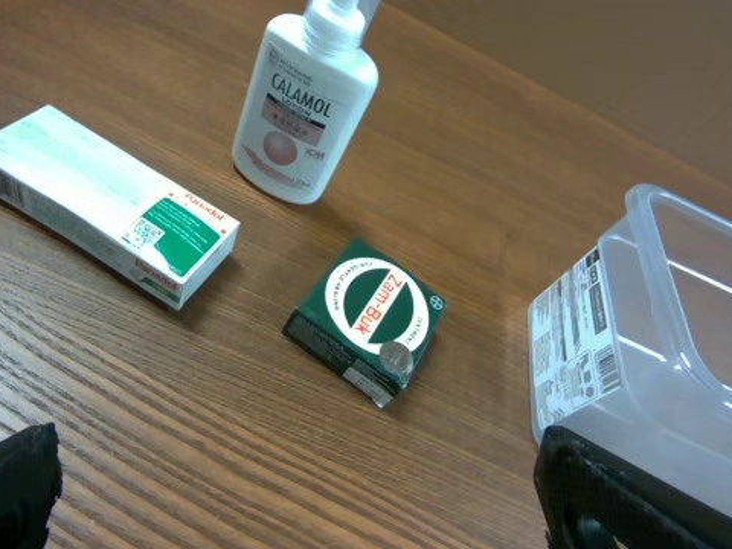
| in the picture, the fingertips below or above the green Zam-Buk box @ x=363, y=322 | Below |
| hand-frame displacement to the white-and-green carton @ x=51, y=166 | Left 118 mm, then up 16 mm, then forward 159 mm |
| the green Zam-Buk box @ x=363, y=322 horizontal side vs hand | Right |
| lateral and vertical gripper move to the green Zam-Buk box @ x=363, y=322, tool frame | Right 30 mm, then down 54 mm |
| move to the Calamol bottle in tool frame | Right 7 mm, then up 54 mm, then forward 187 mm |
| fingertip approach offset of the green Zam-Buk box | 135 mm |
